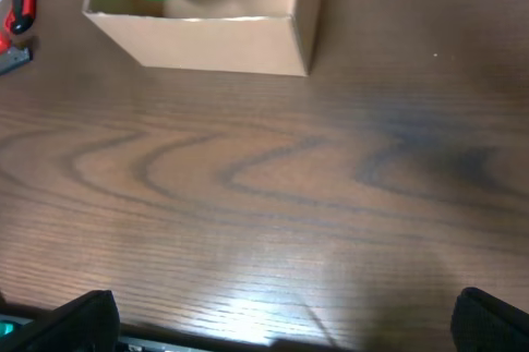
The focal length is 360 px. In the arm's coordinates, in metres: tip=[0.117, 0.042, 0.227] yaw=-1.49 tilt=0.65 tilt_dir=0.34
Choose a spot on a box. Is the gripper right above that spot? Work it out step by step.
Box: pixel (202, 31)
Going straight down, the gripper lands at: (332, 275)
Error right in the image ≈ -0.101 m
Error up in the image ≈ 0.206 m
Image right, in the arm's axes = (cos(yaw), sin(yaw)) = (cos(-1.49), sin(-1.49)) = (0.081, -0.997)
Image up, in the arm's axes = (-sin(yaw), cos(yaw)) = (0.997, 0.081)
Move = error right * image right + error up * image up = -0.101 * (0.081, -0.997) + 0.206 * (0.997, 0.081) = (0.197, 0.117) m
New position = tip + move = (0.117, 0.042) + (0.197, 0.117) = (0.314, 0.159) m
Length of the move = sqrt(0.197^2 + 0.117^2) = 0.229 m
Lined up (within 0.02 m)? 0.229 >= 0.02, so no
